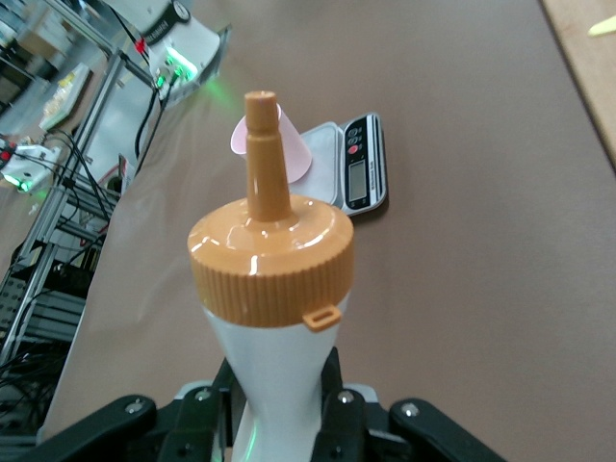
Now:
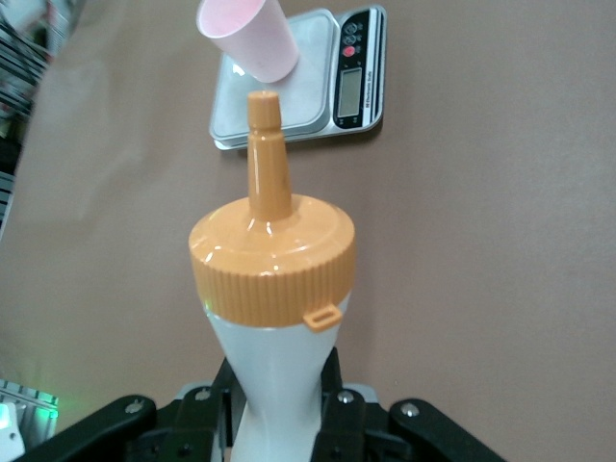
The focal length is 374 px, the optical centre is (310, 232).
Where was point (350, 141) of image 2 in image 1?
[363, 221]
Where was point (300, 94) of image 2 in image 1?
[316, 188]
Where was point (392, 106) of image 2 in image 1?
[394, 187]
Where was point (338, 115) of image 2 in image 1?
[349, 199]
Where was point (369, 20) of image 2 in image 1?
[366, 124]
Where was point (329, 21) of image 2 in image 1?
[334, 130]
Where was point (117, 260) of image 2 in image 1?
[169, 354]
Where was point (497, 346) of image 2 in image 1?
[527, 388]
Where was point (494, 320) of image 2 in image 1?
[518, 361]
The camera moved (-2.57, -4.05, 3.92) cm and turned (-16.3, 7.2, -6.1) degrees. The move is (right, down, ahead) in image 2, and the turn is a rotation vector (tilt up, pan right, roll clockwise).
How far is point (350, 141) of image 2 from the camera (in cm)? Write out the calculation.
In image 1: (363, 221)
Lens distortion: small
With the camera's turn undone = (363, 221) rotated by (16.3, -7.2, 6.1) degrees = (324, 115)
Disparity in x = 324 - 350 = -26 px
Pixels from centre = 324 - 310 = 14 px
Depth = (focal length * move right - pixels from centre * move ahead) / disparity = (374 * (-2.57) - 14 * 3.92) / (-26) = (-961.18 - 54.88) / (-26) = -1016.06 / (-26) = 39.1 cm
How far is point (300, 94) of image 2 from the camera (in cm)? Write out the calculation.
In image 1: (316, 188)
Lens distortion: small
With the camera's turn undone = (316, 188) rotated by (16.3, -7.2, 6.1) degrees = (278, 71)
Disparity in y = 71 - 94 = -23 px
Pixels from centre = 71 - 232 = -161 px
Depth = (focal length * move down - pixels from centre * move ahead) / disparity = (374 * (-4.05) - (-161) * 3.92) / (-23) = (-1514.7 - (-631.12)) / (-23) = -883.58 / (-23) = 38.4 cm
